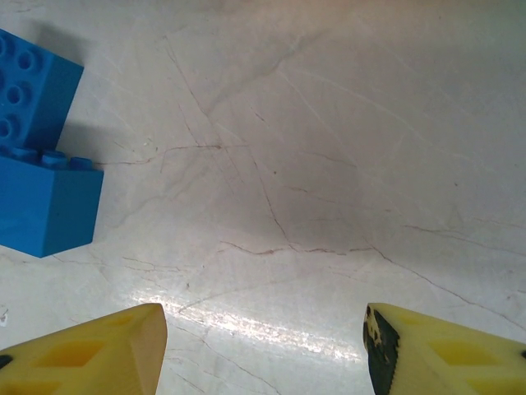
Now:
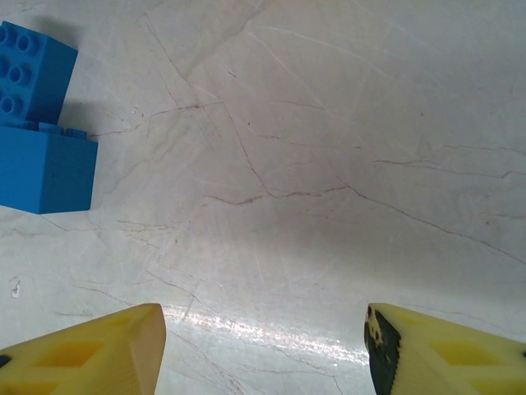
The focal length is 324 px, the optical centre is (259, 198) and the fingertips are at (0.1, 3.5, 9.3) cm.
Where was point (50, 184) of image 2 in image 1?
[54, 225]
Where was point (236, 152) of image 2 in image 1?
[258, 200]
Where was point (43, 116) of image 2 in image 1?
[43, 141]
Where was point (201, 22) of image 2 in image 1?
[229, 55]
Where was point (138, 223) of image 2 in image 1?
[146, 262]
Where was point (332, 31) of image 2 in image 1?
[371, 86]
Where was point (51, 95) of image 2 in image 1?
[52, 116]
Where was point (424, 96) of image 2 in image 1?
[460, 166]
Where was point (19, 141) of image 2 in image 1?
[20, 175]
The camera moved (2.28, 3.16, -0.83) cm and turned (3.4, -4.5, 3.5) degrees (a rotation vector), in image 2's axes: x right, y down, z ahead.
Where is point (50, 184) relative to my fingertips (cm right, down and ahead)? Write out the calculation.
Same point in image 1: (54, 225)
Lens distortion: small
Without the rotation = (54, 225) rotated by (-3.4, 4.5, -3.5) degrees = (89, 254)
Disparity in y = 254 − 184 = 70 px
Pixels from centre = 254 − 198 = 56 px
Depth = (focal length × move down − pixels from centre × move ahead) ÷ disparity = (324 × 3.16 − 56 × (-0.83)) ÷ 70 = (1023.84 − (-46.48)) ÷ 70 = 1070.32 ÷ 70 = 15.3 cm
Right of the camera = (x − centre x) × depth ÷ focal length = (50 − 259) × 15.3 ÷ 324 = -9.9 cm
Down from the camera = (y − centre y) × depth ÷ focal length = (184 − 198) × 15.3 ÷ 324 = -0.7 cm
Offset = (right, down, depth) − fingertips = (-9.9, -0.7, 15.3) − (0.1, 3.5, 9.3) = (-10.0, -4.2, 6.0) cm
Between the fingers? no
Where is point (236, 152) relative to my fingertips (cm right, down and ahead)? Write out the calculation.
Same point in image 1: (258, 200)
Lens distortion: small
Without the rotation = (258, 200) rotated by (-3.4, 4.5, -3.5) degrees = (284, 219)
Disparity in y = 219 − 152 = 67 px
Pixels from centre = 219 − 198 = 21 px
Depth = (focal length × move down − pixels from centre × move ahead) ÷ disparity = (324 × 3.16 − 21 × (-0.83)) ÷ 67 = (1023.84 − (-17.43)) ÷ 67 = 1041.27 ÷ 67 = 15.5 cm
Right of the camera = (x − centre x) × depth ÷ focal length = (236 − 259) × 15.5 ÷ 324 = -1.1 cm
Down from the camera = (y − centre y) × depth ÷ focal length = (152 − 198) × 15.5 ÷ 324 = -2.2 cm
Offset = (right, down, depth) − fingertips = (-1.1, -2.2, 15.5) − (0.1, 3.5, 9.3) = (-1.2, -5.7, 6.2) cm
Between the fingers? no
